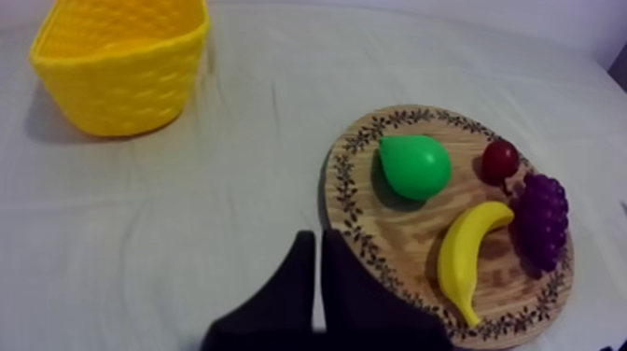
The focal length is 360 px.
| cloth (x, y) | (168,233) |
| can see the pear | Yes |
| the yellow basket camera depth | 29.1 centimeters |
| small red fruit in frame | Yes |
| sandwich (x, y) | Not in this picture |
